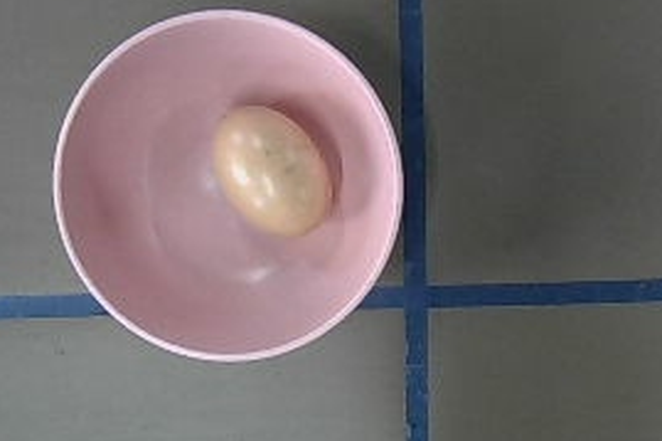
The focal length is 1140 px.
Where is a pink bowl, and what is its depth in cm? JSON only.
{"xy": [171, 267], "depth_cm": 47.8}
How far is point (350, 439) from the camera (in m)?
0.507
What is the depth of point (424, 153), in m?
0.491
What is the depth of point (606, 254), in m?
0.496
